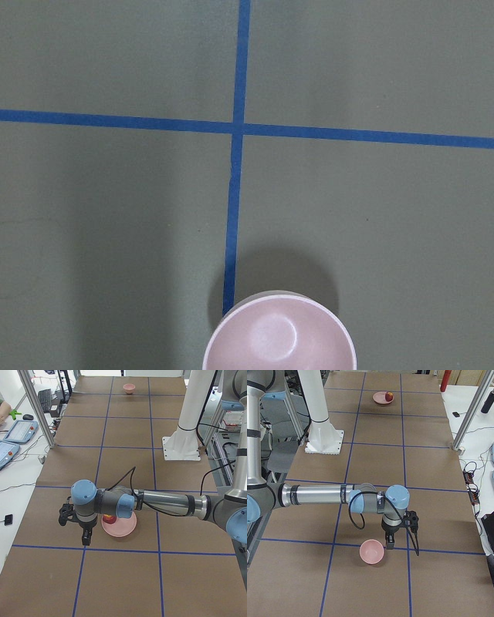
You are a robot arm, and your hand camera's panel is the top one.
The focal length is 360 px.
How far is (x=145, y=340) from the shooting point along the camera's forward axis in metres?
0.326

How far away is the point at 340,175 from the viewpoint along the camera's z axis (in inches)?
12.97

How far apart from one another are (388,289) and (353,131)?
153mm

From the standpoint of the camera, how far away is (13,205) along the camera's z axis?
31.3 centimetres

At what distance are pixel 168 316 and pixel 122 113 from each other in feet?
0.621

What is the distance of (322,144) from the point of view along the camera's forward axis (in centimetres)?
32.7

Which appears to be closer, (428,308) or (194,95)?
(194,95)

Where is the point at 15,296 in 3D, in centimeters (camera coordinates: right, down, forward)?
(-20.7, 10.2, 31.7)

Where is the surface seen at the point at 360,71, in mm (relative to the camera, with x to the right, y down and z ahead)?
(104, -102, 325)

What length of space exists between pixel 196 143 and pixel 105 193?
9.2cm

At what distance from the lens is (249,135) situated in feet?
1.058

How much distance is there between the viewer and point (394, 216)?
33.5 centimetres

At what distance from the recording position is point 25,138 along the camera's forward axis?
1.019 ft

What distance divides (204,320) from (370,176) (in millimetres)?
204

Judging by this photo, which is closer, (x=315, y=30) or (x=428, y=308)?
(x=315, y=30)

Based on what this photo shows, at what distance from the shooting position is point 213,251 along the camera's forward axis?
326 mm

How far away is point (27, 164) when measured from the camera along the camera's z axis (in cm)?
31.2

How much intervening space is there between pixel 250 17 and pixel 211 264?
0.741ft

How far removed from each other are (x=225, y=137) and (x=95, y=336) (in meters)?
0.216

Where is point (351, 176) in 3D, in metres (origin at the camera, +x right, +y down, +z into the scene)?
(0.097, -0.006, 0.330)

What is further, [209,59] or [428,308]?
[428,308]
